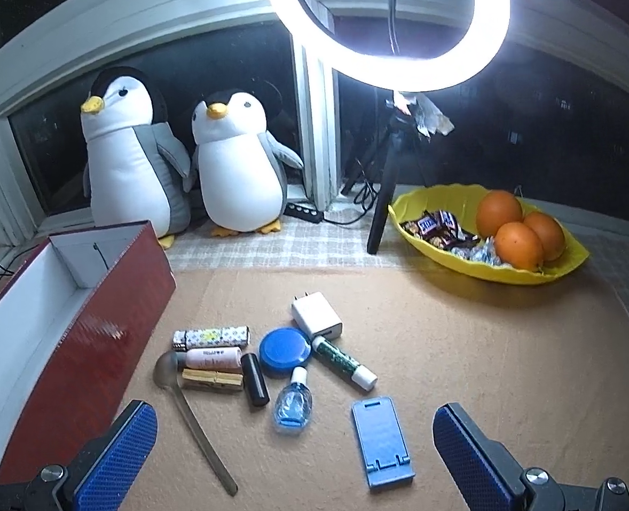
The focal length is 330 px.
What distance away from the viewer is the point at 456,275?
387 millimetres

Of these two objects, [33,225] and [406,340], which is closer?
[406,340]

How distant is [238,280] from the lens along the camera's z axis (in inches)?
15.64

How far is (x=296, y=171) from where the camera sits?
21.91 inches

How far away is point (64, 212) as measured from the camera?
604 mm

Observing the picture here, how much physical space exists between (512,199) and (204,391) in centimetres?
45.6

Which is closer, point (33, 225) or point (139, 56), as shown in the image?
point (139, 56)

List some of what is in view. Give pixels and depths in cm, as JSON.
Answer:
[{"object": "box", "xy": [78, 348], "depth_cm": 21.2}]

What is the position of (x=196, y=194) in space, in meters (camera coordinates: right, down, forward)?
(-0.186, -0.102, 0.499)

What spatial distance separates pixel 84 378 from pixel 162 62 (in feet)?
1.57

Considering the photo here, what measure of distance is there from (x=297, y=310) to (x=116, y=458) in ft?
0.84

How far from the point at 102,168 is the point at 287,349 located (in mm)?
376

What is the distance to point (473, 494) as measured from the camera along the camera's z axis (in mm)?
67

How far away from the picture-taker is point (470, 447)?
0.07 meters

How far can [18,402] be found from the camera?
24.1 centimetres

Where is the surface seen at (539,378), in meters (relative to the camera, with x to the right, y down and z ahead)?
(0.231, 0.113, 0.260)

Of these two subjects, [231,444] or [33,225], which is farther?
[33,225]

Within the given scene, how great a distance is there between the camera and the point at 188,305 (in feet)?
1.20
